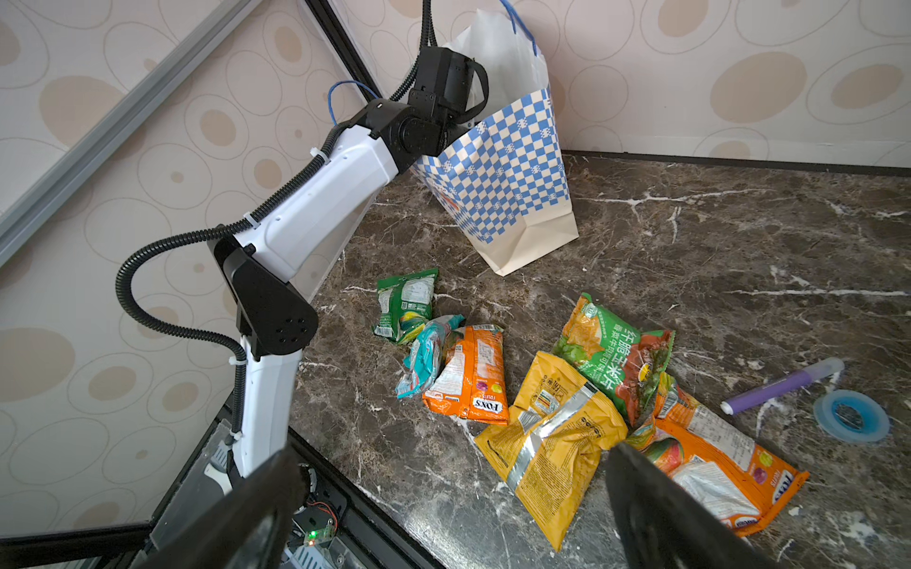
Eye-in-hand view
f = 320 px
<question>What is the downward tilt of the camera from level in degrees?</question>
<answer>roughly 54°</answer>
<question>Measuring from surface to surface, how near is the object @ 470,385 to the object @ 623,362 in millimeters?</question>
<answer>roughly 77 millimetres</answer>
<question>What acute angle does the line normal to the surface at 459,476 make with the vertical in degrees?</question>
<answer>roughly 0°</answer>
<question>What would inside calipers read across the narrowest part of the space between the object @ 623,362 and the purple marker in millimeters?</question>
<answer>roughly 67 millimetres</answer>
